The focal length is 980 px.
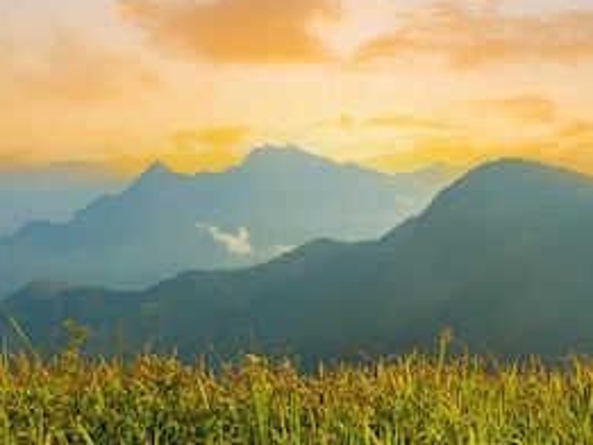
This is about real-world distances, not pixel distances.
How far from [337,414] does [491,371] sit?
12.1 feet

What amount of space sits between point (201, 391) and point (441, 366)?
2.76 m

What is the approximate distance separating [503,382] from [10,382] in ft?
15.4

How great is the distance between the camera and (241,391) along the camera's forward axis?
890cm

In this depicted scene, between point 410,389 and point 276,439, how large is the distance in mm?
1838

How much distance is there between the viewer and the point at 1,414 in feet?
25.5

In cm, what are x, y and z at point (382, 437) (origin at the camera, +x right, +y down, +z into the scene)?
(69, 171, 776)

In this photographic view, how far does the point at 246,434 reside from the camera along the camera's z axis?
7734 mm

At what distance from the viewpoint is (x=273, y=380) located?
9380mm

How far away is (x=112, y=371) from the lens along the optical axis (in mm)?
9744

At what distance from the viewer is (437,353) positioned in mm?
10751

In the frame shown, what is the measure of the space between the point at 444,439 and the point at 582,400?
264 centimetres

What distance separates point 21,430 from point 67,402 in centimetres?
93

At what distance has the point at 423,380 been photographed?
9431 millimetres

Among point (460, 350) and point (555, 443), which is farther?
point (460, 350)

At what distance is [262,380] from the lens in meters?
8.83

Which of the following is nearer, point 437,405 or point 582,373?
point 437,405

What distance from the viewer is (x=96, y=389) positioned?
29.2 feet

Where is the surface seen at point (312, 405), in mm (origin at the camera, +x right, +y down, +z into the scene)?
(151, 1580, 8495)

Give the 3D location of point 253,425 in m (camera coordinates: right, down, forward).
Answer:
(-0.33, 1.66, 8.07)

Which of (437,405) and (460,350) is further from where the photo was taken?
(460,350)
